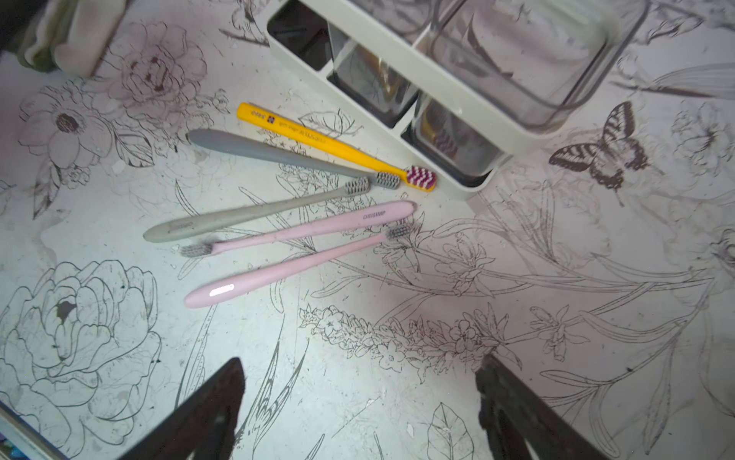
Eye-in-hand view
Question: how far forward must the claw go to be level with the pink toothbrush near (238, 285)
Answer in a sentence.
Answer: The remaining forward travel before the fingers are even with the pink toothbrush near (238, 285) is 4 inches.

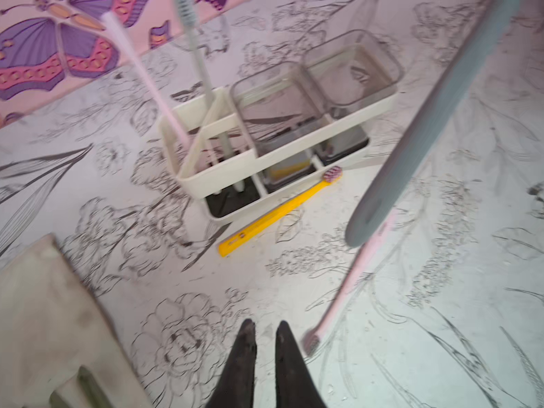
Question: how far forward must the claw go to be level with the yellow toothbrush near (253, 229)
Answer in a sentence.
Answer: The remaining forward travel before the fingers are even with the yellow toothbrush near (253, 229) is 7 inches.

